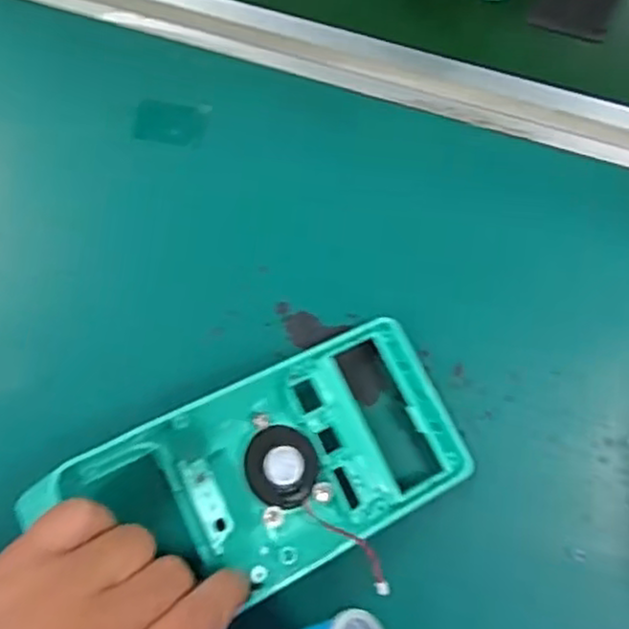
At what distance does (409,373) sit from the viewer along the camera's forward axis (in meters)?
0.339

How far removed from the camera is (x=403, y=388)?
0.338 m

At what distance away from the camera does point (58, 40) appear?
41.2 cm

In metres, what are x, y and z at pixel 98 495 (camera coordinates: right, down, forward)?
(-0.102, 0.080, 0.320)

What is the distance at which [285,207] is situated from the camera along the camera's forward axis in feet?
1.555

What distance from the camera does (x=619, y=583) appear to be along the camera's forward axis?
33.6 cm

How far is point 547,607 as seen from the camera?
33.6 centimetres

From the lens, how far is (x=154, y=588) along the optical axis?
0.262m

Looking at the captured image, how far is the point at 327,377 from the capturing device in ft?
1.071

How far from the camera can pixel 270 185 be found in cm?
47.7
